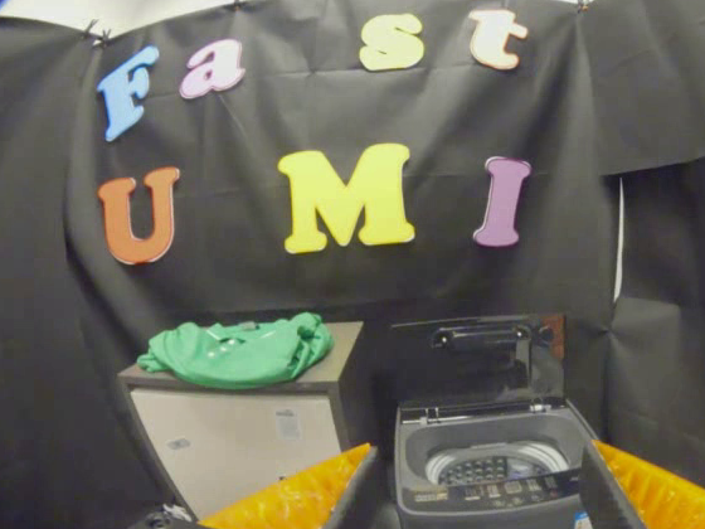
### Need depth of point (486, 358) from the camera.
A. 29.3 inches
B. 47.8 inches
A.

### Which is the closer of the two, the beige cabinet at (238, 440) or point (526, 137)?
A. point (526, 137)
B. the beige cabinet at (238, 440)
B.

### Check the photo: how much farther is point (385, 340) than point (685, 86)?
A. 23.4 inches
B. 41.0 inches
A.

### What's the camera depth reading for the crumpled green clothes at (238, 352)?
A. 12.3 inches
B. 23.1 inches
B.

### Kindly provide the distance between the crumpled green clothes at (238, 352) and point (631, 72).
A. 147.0 inches
B. 80.9 inches
C. 24.5 inches
D. 44.5 inches
D.

### Could you figure out which of point (631, 72) and point (246, 112) is farther away?
A. point (246, 112)
B. point (631, 72)
A.

### Camera distance of point (355, 265)?
A. 6.8 inches
B. 12.7 inches
C. 23.8 inches
D. 44.4 inches
D.

